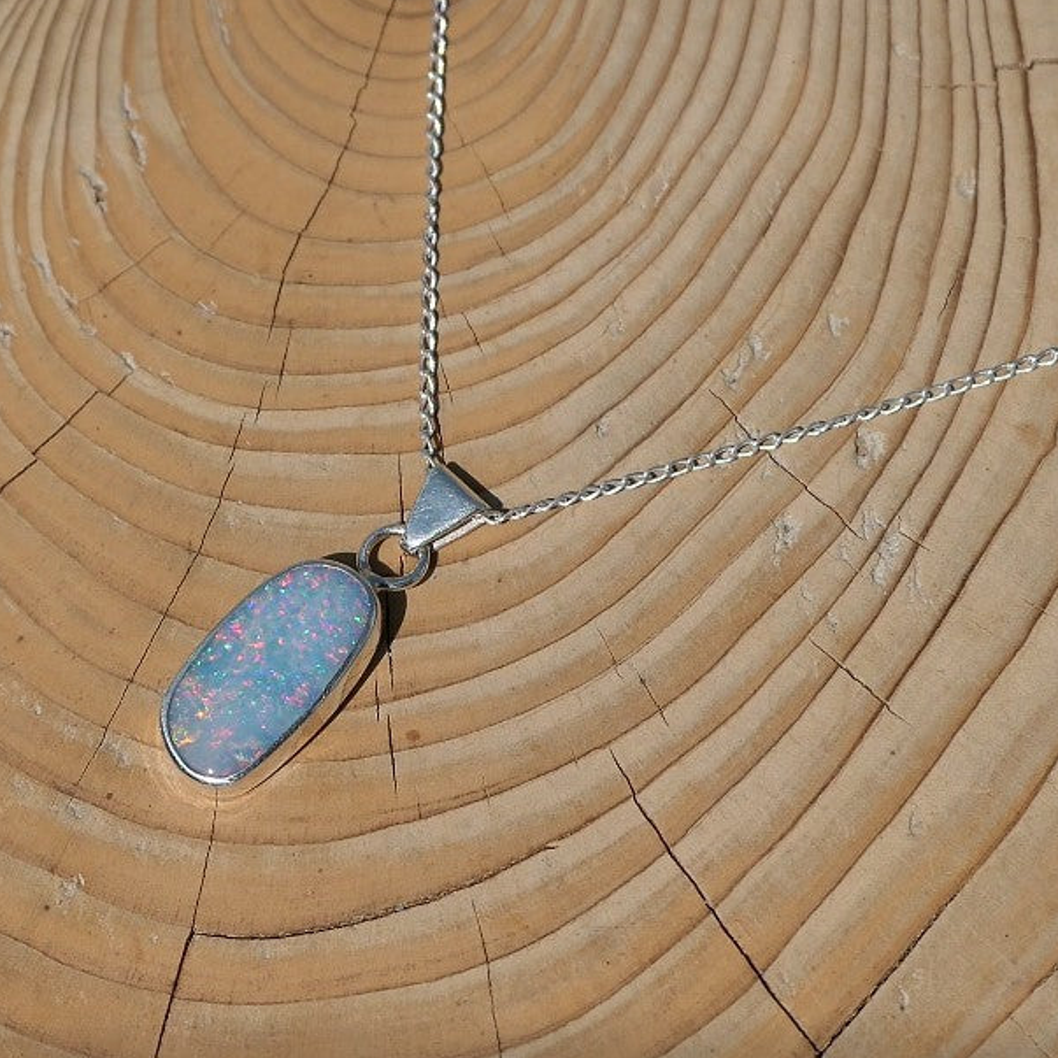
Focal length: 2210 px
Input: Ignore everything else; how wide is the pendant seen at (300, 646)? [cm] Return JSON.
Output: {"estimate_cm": 0.9}
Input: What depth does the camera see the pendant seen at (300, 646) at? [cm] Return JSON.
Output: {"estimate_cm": 13.1}
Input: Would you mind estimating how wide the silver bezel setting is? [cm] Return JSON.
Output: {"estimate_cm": 0.9}
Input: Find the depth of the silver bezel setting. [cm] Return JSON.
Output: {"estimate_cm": 13.4}
